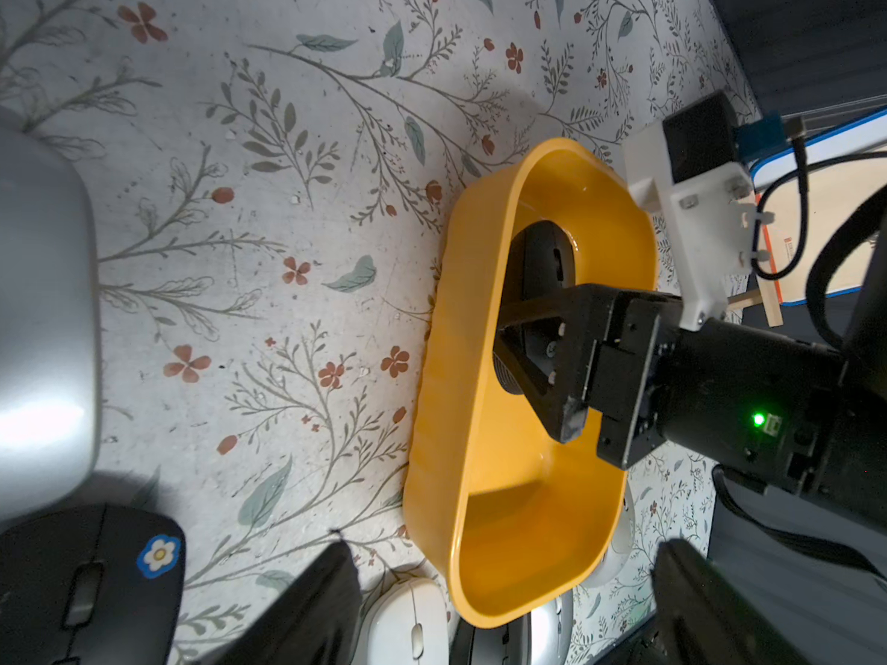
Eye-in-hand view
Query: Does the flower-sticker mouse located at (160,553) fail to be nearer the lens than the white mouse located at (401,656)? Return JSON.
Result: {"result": "no"}
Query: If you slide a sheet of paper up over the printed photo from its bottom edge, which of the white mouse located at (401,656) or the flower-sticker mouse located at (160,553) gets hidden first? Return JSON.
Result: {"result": "the white mouse"}
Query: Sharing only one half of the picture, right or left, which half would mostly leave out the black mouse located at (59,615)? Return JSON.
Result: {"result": "right"}
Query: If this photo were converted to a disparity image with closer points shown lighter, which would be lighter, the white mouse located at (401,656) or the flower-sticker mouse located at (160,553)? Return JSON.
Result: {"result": "the flower-sticker mouse"}
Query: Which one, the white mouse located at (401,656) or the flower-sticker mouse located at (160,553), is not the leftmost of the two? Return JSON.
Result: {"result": "the white mouse"}
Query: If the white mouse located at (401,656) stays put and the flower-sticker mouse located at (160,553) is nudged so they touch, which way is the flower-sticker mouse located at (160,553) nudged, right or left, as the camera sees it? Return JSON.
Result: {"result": "right"}
